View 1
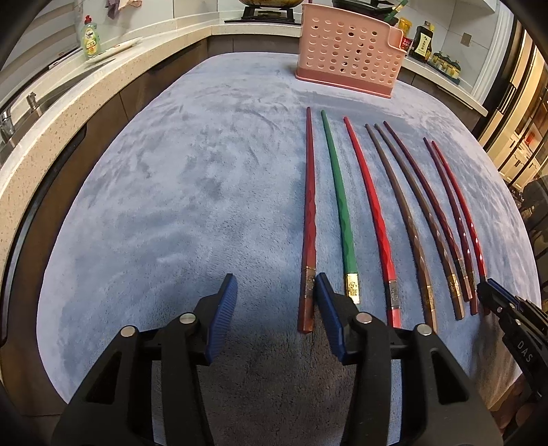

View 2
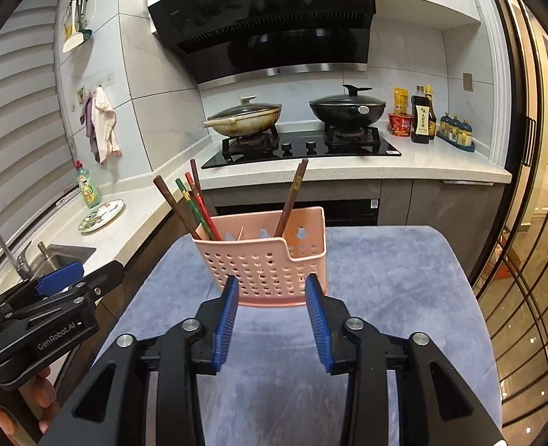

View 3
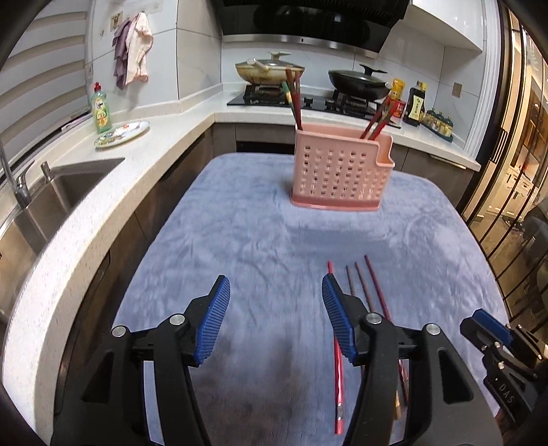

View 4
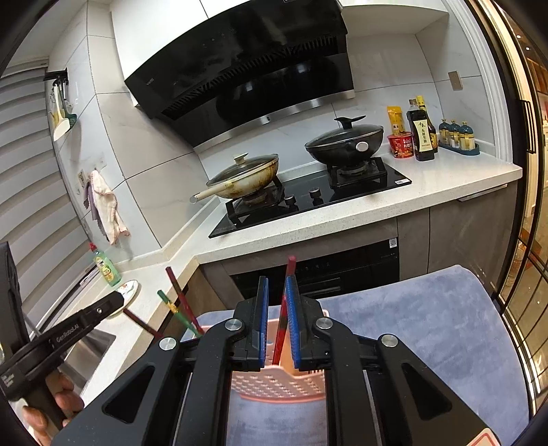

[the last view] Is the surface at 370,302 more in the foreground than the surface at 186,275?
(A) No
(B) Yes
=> B
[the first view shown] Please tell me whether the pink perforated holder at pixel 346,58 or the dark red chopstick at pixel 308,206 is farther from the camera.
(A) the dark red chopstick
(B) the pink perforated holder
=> B
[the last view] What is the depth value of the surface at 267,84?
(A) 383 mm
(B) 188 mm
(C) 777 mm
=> C
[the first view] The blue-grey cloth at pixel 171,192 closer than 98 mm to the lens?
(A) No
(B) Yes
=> A
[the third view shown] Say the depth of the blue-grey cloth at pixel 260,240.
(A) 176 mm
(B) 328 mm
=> B
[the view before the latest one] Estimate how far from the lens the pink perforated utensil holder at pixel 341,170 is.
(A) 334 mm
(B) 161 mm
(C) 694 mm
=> A
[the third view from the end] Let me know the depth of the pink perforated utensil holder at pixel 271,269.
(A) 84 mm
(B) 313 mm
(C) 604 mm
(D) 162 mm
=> B
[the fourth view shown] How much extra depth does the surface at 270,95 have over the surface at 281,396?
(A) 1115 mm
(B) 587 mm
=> B
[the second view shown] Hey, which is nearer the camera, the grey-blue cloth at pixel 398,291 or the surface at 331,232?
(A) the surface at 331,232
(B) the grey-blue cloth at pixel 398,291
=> B
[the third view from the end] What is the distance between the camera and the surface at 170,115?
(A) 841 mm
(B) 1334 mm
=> A
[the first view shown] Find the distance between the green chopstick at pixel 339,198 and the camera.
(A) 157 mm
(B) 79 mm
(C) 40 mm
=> A
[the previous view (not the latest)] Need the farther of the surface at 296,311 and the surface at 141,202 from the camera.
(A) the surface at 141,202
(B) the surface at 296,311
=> A
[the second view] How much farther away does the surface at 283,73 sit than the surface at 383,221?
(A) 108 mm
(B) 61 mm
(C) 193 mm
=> C
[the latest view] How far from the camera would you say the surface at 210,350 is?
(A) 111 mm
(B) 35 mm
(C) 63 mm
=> C
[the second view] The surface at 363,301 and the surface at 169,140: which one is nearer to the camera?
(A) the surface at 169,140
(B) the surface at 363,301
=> B
